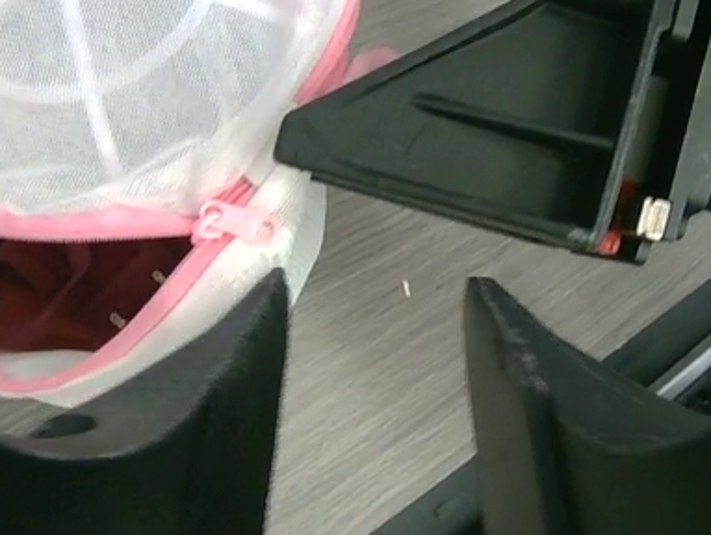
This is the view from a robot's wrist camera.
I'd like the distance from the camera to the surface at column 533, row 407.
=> Approximately 8.2 cm.
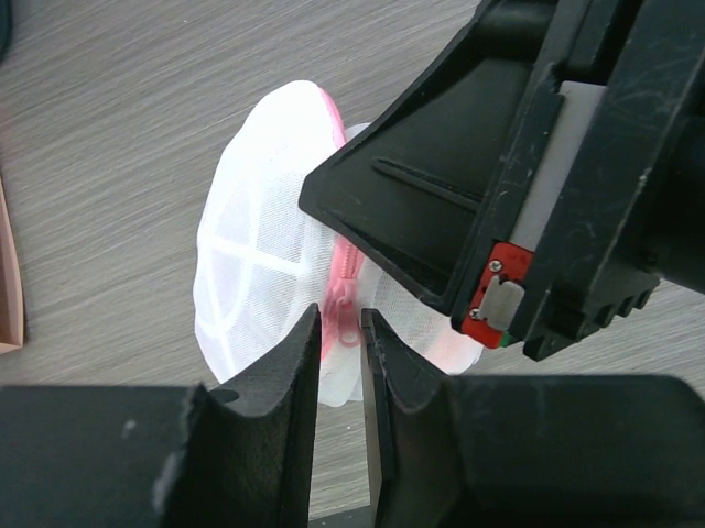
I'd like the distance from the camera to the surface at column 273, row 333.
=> Approximately 16.8 cm.
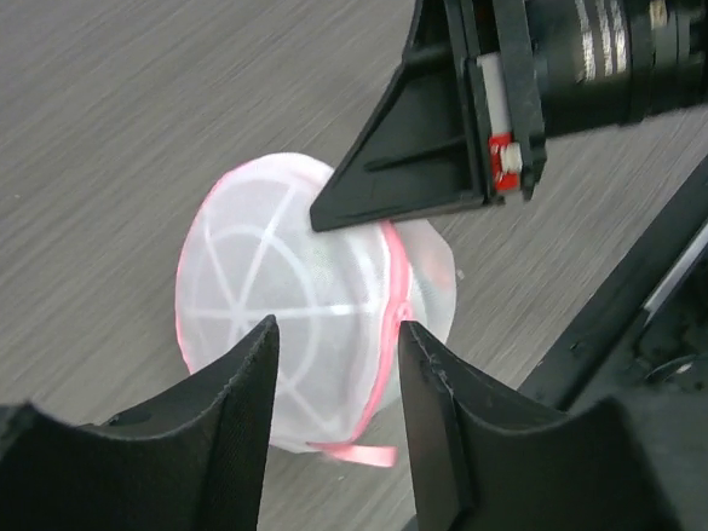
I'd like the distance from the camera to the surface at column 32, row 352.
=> Approximately 38.4 cm.
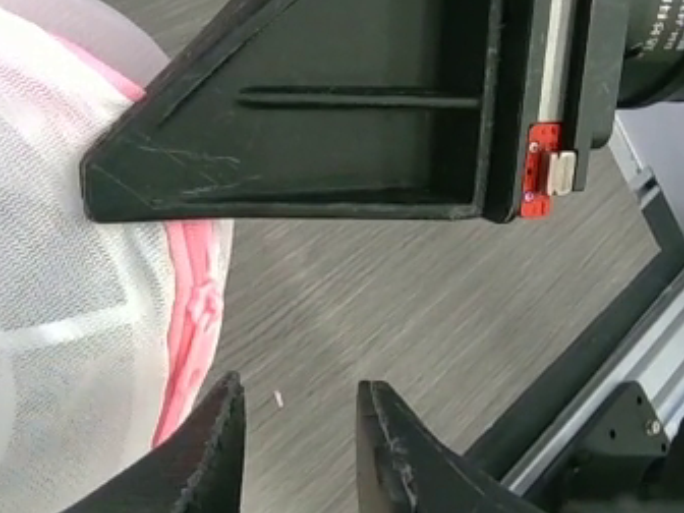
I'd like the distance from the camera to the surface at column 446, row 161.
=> Approximately 17.1 cm.
